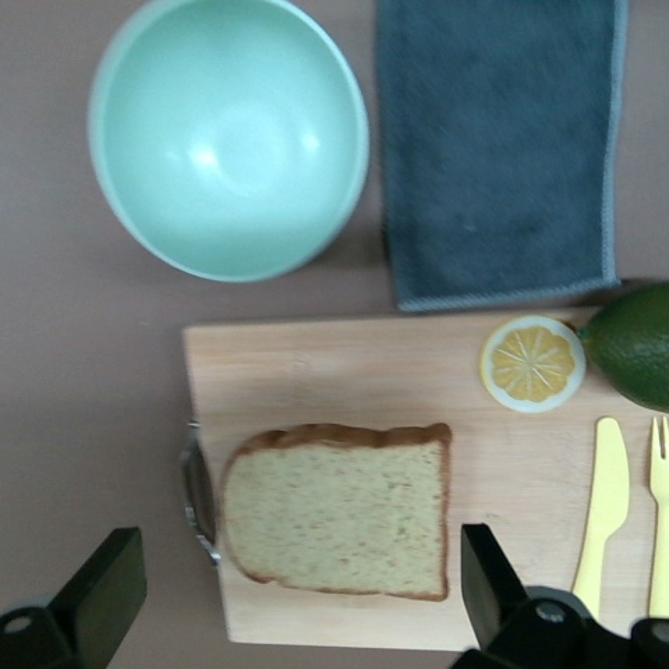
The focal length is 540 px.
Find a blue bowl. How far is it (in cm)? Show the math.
Position in the image: (229, 128)
Edge pixels: (89, 140), (368, 140)
Apparent size = 368 - 89 = 279 px
Real size: about 13.6 cm
Distance = focal length * real size / apparent size = 540 * 13.6 / 279 = 26.3 cm
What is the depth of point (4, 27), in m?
0.304
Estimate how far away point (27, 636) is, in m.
0.099
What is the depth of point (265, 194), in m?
0.299
